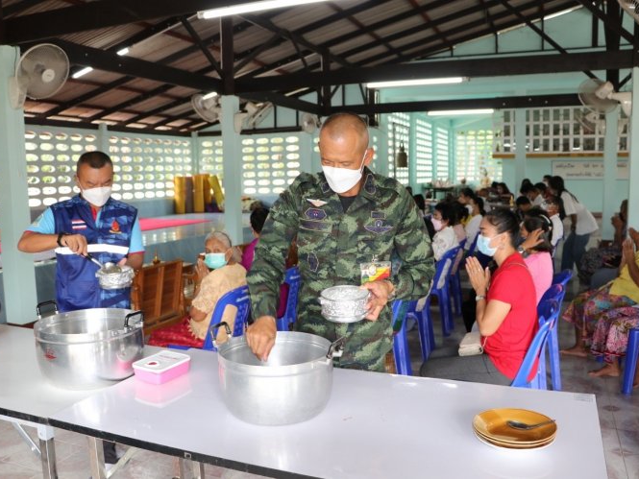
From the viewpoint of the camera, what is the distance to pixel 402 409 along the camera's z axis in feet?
5.26

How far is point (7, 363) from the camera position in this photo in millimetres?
2099

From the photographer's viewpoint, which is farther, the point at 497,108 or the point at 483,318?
the point at 497,108

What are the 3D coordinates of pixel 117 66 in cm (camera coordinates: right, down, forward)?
(-224, -192, 641)

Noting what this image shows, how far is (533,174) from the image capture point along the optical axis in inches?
646

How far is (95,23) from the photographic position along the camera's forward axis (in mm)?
5074

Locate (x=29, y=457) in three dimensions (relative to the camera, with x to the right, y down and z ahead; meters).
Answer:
(-1.54, 1.15, 3.05)

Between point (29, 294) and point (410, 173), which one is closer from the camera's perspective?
point (29, 294)

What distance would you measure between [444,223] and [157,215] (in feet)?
40.2

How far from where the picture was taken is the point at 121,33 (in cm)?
860

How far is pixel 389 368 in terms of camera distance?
3.87m

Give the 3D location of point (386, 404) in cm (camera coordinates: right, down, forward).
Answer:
(19, 47, 163)

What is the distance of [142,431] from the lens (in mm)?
1495

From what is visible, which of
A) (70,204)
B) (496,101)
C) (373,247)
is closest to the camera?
(373,247)

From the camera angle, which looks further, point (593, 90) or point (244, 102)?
point (244, 102)

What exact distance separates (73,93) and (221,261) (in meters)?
9.66

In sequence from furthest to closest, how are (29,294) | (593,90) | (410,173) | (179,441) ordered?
(410,173) → (593,90) → (29,294) → (179,441)

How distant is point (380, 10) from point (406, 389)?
9737mm

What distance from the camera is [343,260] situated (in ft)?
6.54

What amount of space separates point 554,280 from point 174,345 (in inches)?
100

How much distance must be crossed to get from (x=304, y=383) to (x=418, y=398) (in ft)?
1.38

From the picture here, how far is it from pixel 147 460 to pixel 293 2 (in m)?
3.55

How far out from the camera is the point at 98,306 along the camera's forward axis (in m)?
2.66
